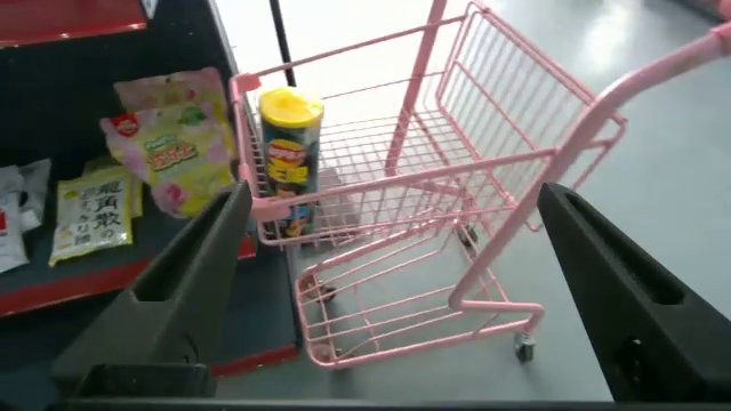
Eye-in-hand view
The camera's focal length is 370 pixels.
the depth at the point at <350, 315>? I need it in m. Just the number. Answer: 1.1
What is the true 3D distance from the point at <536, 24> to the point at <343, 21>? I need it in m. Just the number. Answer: 1.3
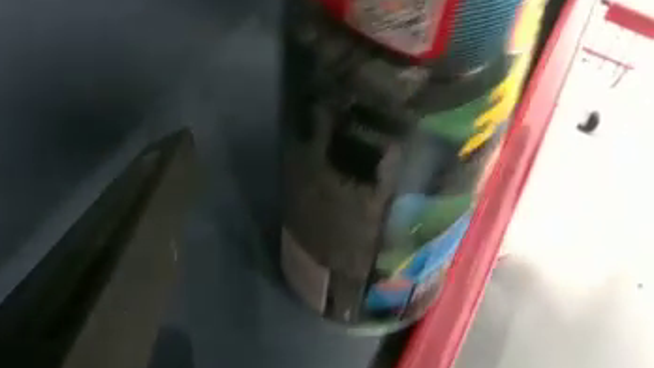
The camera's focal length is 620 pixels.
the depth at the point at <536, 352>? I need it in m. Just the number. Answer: 1.2
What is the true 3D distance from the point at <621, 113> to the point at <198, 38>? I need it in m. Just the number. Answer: 1.6
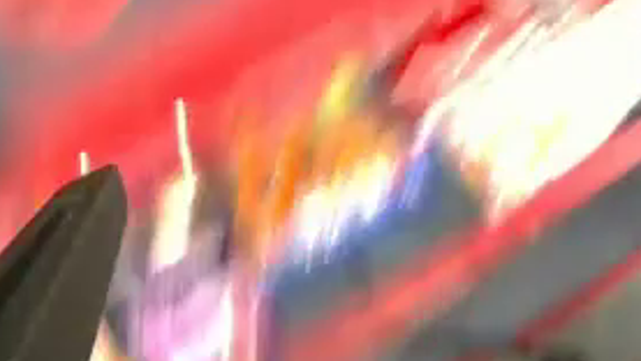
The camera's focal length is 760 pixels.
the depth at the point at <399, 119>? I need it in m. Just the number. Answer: 0.6
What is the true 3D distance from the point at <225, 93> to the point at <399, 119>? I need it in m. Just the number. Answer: 0.4
